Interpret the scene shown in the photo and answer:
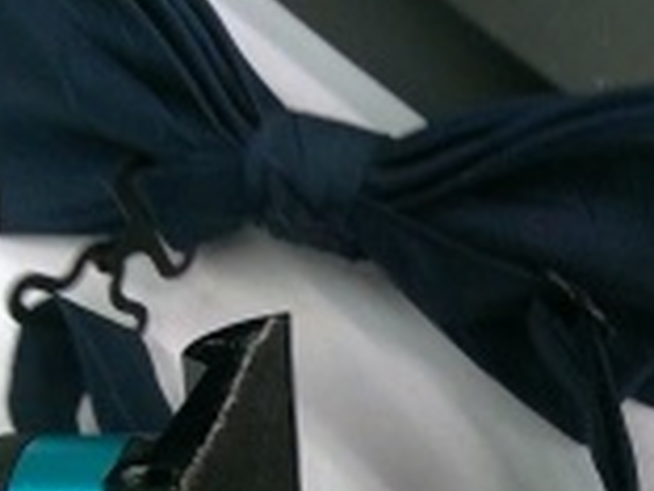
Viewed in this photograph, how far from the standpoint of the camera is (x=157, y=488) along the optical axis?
2.62 inches

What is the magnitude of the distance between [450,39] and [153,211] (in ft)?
0.16

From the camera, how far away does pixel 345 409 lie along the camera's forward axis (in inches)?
5.22

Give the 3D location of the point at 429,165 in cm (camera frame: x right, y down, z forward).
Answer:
(1.3, -1.0, 11.6)

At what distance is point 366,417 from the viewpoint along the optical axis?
13.2 cm

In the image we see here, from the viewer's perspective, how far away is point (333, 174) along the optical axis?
4.81 inches

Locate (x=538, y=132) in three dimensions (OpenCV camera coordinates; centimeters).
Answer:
(2.6, -1.3, 10.9)

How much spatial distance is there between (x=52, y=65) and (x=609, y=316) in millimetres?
83

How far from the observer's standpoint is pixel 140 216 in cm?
13.6

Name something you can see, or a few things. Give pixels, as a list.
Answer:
- navy bow tie [371, 195]

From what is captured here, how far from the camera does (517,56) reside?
12.4 centimetres

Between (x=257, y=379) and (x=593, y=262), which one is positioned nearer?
(x=257, y=379)

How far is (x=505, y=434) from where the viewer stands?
0.13 metres

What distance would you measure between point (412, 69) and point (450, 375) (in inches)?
1.91

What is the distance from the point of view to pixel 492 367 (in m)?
0.13

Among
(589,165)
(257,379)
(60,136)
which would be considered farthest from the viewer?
(60,136)

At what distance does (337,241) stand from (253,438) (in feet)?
0.16

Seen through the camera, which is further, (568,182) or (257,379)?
(568,182)
